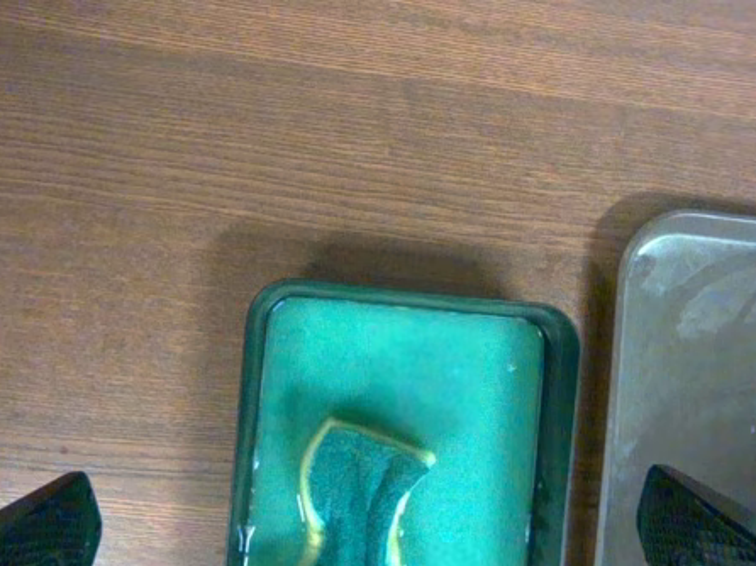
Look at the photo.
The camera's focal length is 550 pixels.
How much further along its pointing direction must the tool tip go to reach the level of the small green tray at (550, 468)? 18.4 cm
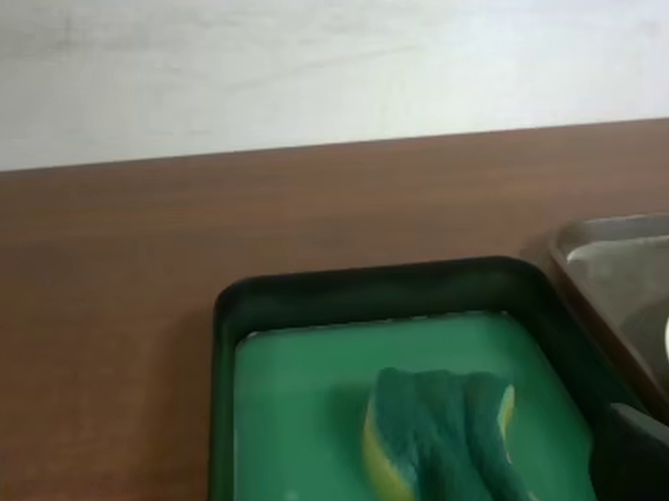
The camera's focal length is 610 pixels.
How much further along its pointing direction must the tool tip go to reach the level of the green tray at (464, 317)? 24.0 cm
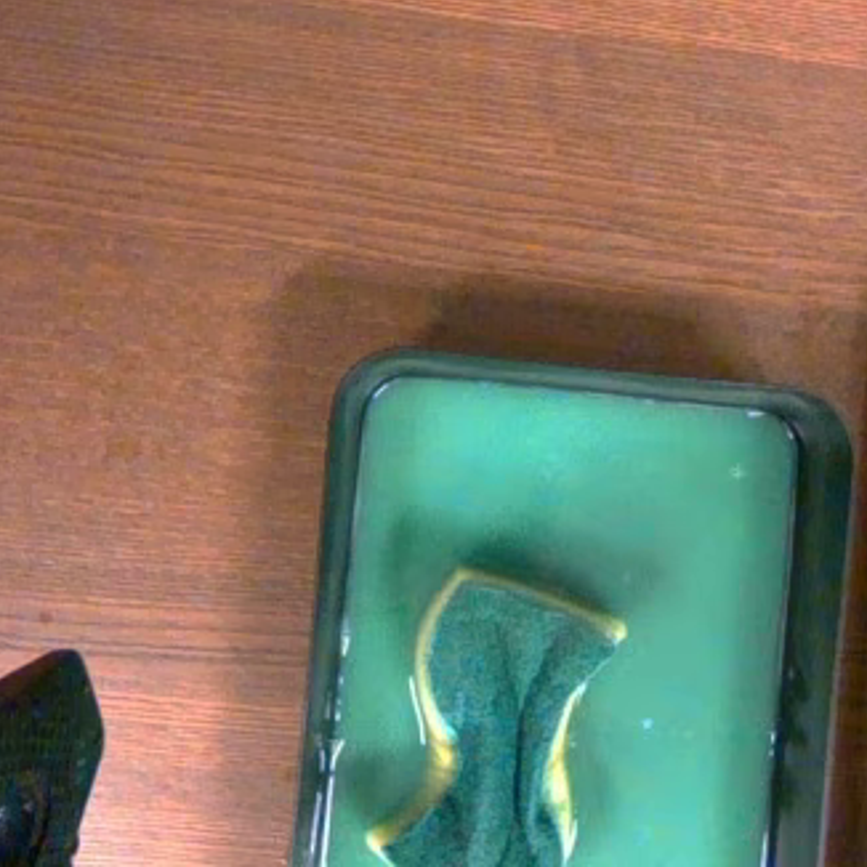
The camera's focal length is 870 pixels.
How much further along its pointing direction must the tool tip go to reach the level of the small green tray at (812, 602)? 19.2 cm
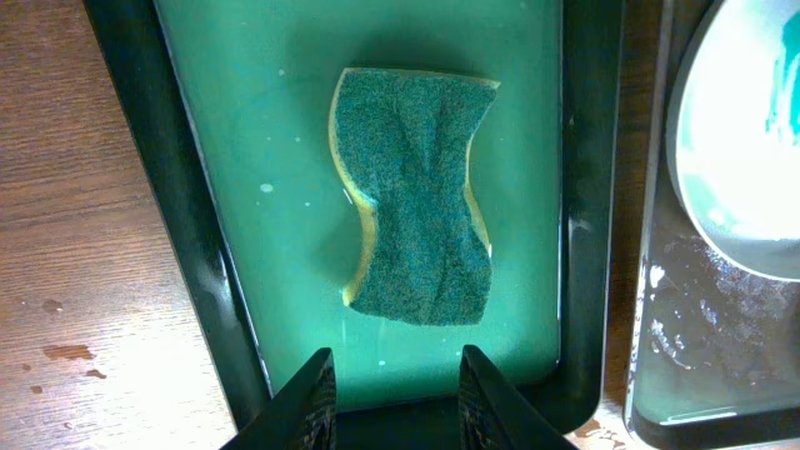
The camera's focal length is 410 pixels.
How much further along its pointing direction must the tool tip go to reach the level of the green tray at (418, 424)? 9.1 cm
